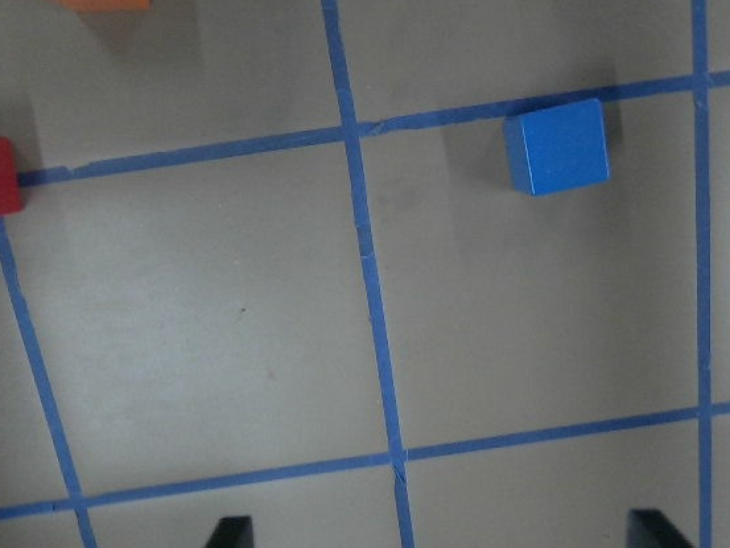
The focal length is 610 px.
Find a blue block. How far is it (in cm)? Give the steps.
Pixel: (556, 143)
Edges: (509, 159), (605, 138)
Size in the image = √((605 - 509)² + (159 - 138)²) = 98 px
Actual size ≈ 6.2 cm
Depth = focal length × actual size / size in the image = 610 × 6.2 / 98 = 38.6 cm
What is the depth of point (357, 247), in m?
0.430
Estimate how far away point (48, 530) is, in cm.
47.4
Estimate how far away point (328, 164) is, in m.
0.415
